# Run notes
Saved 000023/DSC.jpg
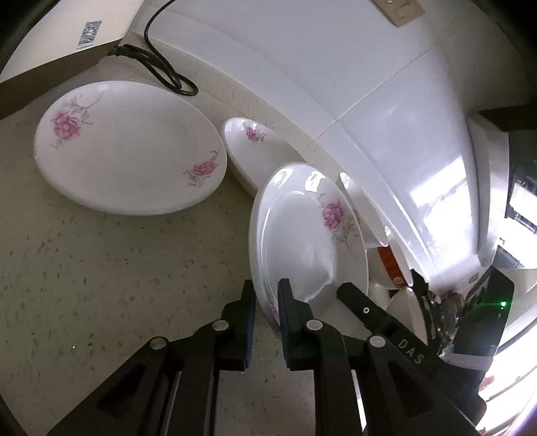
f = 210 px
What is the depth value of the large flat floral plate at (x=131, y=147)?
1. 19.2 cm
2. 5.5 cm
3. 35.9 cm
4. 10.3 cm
4
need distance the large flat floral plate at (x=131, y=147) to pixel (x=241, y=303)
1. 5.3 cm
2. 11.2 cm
2
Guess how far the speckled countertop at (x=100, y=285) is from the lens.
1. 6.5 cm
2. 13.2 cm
1
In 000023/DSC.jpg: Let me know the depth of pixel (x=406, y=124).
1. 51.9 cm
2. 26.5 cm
2
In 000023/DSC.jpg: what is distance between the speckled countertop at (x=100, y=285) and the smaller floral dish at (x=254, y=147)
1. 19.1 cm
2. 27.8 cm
1
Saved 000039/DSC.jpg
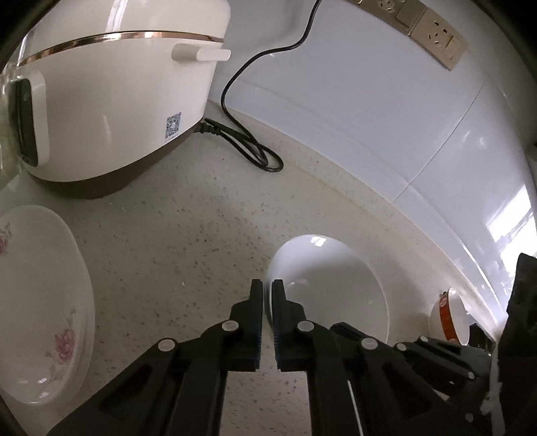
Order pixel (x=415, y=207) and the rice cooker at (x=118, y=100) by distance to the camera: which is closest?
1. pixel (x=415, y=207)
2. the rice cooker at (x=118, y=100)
2
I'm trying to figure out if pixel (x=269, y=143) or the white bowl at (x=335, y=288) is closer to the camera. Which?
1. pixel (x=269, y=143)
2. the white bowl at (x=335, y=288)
2
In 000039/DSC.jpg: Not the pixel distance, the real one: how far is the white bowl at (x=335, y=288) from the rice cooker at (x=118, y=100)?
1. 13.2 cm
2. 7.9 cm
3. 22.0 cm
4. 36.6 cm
3
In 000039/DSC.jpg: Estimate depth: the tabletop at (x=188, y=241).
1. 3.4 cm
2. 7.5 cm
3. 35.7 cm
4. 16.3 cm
4
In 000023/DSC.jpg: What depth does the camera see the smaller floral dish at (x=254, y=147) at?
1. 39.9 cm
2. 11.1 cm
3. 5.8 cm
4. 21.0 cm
4
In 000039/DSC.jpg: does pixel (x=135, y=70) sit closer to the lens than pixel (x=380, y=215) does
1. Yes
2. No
1
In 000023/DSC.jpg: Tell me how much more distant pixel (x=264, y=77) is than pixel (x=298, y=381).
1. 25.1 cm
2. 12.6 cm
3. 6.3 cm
2
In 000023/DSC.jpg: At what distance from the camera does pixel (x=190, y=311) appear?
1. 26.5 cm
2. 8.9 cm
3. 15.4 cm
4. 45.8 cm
2
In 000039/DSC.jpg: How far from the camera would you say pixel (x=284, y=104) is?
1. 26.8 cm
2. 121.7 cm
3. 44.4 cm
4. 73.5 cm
1
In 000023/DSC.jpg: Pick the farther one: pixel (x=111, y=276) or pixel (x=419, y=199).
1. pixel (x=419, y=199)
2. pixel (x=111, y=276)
1
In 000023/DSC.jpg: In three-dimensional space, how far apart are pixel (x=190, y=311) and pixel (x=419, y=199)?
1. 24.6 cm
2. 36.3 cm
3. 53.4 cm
3
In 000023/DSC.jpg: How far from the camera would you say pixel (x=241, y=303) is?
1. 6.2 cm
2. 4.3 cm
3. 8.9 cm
3
